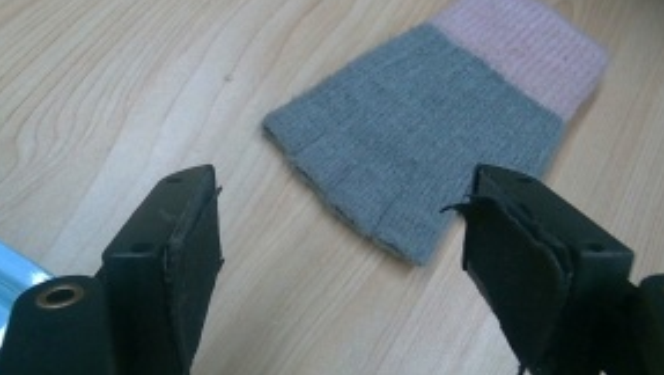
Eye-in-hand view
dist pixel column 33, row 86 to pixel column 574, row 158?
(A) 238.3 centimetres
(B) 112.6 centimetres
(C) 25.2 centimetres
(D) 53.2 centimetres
C
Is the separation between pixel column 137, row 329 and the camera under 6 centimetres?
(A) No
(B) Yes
A
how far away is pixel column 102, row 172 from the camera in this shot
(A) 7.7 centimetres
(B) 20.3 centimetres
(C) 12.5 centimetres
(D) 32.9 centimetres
B
